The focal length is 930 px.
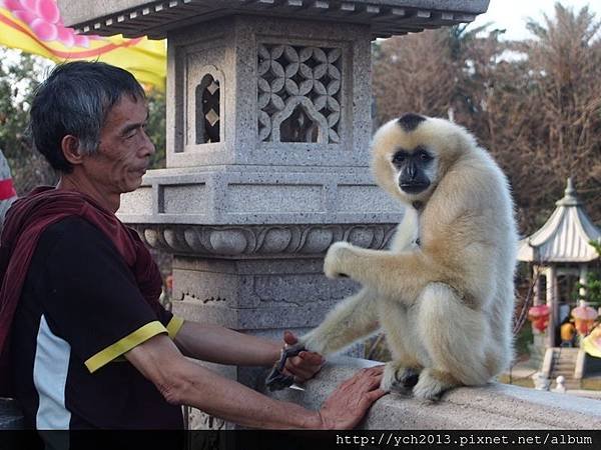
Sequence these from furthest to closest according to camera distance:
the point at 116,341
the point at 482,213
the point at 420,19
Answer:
the point at 420,19, the point at 482,213, the point at 116,341

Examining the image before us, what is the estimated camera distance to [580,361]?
54.1 ft

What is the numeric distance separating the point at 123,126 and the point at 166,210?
3.58 ft

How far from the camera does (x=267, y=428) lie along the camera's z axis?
259 cm

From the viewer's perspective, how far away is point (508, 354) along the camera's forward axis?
3.01 metres

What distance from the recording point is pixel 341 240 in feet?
12.0

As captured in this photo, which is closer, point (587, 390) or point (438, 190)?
point (438, 190)

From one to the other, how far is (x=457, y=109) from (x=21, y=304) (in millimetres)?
26278

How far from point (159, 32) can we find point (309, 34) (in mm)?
724

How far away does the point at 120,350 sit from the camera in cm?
240

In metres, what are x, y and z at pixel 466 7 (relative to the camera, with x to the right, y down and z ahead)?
(0.65, -0.86, 3.68)

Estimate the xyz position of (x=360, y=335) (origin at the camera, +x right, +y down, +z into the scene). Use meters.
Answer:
(0.21, 0.39, 3.27)

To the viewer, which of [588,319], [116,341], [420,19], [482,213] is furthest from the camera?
[588,319]

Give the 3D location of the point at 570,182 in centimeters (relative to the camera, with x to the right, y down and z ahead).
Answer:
(519, -82, 1794)

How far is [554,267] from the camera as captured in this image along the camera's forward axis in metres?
17.9

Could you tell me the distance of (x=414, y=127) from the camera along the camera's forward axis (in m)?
3.22

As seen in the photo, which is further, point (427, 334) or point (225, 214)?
point (225, 214)

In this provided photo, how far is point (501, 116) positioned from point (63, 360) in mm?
24391

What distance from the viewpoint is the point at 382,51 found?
1211 inches

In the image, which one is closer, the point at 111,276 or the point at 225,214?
the point at 111,276

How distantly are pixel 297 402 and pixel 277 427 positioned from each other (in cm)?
63

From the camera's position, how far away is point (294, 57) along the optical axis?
3.80 metres

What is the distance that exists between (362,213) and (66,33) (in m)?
5.70
